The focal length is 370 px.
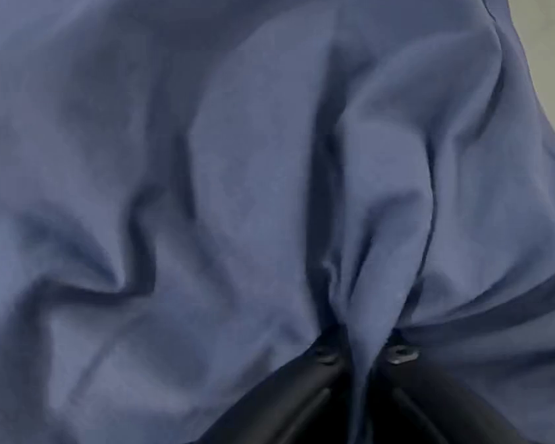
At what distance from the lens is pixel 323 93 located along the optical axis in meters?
0.12

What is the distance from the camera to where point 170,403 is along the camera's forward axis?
10.1 cm

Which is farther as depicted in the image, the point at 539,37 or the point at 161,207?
the point at 539,37

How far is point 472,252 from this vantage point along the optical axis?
0.351ft

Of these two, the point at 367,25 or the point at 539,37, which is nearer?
the point at 367,25

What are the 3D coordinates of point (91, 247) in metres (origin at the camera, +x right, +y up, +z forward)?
(-0.058, -0.009, 0.108)

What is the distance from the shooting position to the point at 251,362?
104 mm

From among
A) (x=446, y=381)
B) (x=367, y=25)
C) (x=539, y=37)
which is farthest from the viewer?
(x=539, y=37)

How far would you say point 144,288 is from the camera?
0.366ft

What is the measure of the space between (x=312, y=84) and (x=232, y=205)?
0.05m

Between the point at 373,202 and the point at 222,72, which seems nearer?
the point at 373,202

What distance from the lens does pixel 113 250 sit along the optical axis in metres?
0.11

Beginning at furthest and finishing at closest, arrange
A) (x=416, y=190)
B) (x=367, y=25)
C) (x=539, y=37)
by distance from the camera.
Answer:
(x=539, y=37) > (x=367, y=25) > (x=416, y=190)

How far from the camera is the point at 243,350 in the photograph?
0.344 ft

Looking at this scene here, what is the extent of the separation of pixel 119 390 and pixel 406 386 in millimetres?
82

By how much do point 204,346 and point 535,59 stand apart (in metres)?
0.21

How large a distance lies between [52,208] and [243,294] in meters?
0.07

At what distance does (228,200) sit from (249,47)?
57 mm

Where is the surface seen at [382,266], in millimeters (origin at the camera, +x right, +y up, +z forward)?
(29, -13, 100)

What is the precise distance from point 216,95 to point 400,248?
0.08 m

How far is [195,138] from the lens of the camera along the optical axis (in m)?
0.12

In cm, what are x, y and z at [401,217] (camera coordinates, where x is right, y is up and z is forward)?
(3.5, 0.1, 10.3)

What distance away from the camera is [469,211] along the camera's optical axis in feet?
0.36
